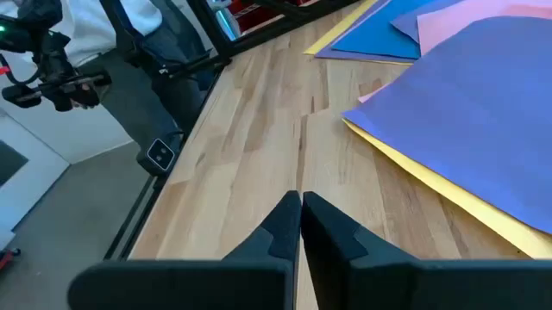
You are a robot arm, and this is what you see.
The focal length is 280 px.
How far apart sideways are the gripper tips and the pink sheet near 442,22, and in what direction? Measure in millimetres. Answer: right by 235
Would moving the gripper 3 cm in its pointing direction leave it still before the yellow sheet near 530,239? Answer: yes
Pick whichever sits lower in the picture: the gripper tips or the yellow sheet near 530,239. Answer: the yellow sheet near 530,239
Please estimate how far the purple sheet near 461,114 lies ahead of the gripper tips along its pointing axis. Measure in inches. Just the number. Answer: 7.2
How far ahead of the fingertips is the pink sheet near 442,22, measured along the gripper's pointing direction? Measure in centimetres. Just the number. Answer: 36.3
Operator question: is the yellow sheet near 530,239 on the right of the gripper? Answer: yes
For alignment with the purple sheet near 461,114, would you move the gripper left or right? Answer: right
